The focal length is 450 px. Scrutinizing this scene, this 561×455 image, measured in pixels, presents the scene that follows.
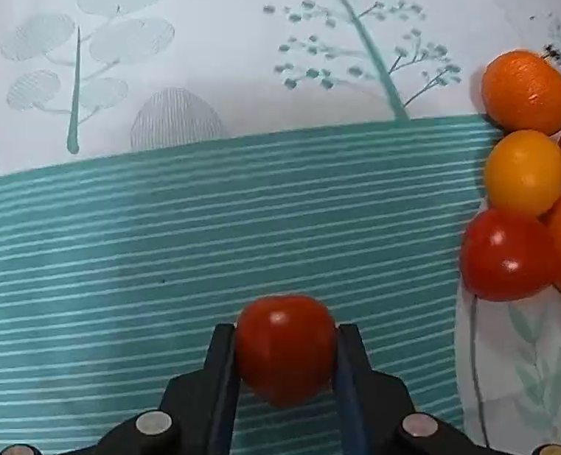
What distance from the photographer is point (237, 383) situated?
106mm

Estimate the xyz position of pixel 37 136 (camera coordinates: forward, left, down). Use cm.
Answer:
(15.3, 9.3, -3.5)

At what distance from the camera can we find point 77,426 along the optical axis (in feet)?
0.40

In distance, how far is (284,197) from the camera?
15.4 centimetres

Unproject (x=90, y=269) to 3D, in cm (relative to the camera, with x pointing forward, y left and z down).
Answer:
(13.8, 6.2, 1.4)

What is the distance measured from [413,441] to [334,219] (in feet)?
0.30

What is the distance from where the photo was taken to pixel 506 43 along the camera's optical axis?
19.6 centimetres

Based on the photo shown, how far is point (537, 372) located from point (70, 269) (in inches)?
6.58

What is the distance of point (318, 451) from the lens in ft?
0.41

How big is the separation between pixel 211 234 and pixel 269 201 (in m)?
0.02

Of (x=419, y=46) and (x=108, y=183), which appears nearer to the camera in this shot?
(x=108, y=183)

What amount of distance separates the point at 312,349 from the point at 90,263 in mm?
79

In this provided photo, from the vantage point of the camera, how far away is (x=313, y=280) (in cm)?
14.5

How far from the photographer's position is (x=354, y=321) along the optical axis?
0.14 metres

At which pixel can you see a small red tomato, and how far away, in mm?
[284, 359], 106 mm

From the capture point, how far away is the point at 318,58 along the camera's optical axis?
177 millimetres

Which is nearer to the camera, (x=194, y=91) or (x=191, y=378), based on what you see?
(x=191, y=378)
